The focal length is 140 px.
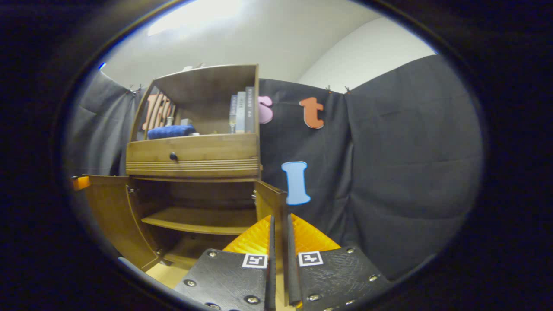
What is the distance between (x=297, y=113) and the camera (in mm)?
911

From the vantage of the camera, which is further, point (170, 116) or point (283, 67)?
point (283, 67)

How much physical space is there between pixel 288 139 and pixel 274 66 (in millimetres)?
1920

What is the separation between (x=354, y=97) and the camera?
0.895 meters

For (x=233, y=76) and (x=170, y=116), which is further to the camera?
(x=170, y=116)

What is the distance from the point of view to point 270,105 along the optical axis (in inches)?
34.58

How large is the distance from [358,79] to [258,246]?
4.491ft

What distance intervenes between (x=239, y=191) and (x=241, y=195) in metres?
0.026

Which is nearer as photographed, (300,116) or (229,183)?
(229,183)

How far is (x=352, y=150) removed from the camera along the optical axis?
2.994 feet

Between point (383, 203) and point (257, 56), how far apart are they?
99.57 inches

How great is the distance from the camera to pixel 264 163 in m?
0.821

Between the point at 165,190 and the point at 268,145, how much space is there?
2.334 feet

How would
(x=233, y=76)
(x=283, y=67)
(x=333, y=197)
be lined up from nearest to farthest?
1. (x=233, y=76)
2. (x=333, y=197)
3. (x=283, y=67)

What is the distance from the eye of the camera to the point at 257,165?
0.402 m

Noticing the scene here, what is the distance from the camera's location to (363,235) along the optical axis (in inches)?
26.52

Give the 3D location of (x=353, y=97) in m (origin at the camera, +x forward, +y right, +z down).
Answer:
(0.903, 0.630, -0.570)

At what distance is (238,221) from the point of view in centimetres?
50.6

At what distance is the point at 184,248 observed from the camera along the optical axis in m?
0.487

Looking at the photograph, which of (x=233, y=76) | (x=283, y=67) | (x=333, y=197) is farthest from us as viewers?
(x=283, y=67)

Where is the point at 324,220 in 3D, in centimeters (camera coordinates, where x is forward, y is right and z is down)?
(83.1, 32.8, 48.2)

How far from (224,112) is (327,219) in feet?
3.477

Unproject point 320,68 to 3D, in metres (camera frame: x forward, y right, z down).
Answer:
(1.463, 0.607, -1.443)
